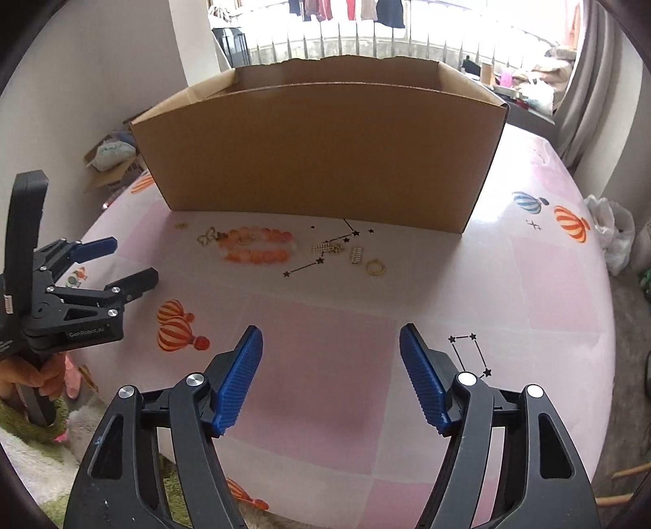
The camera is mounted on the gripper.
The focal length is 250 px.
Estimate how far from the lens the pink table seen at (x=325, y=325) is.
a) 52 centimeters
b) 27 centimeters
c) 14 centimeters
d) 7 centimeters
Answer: c) 14 centimeters
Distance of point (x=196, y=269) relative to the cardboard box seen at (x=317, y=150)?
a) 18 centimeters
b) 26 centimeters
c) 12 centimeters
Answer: c) 12 centimeters
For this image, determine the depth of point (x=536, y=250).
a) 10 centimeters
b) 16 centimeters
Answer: b) 16 centimeters
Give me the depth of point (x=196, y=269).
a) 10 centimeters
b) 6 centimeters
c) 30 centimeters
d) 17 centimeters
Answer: d) 17 centimeters
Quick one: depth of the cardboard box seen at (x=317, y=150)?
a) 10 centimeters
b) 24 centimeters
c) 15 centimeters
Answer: c) 15 centimeters
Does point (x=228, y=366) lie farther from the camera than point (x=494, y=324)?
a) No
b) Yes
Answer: a) No
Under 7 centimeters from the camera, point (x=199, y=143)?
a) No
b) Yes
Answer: a) No
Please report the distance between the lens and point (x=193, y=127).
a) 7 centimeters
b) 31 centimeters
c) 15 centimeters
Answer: c) 15 centimeters
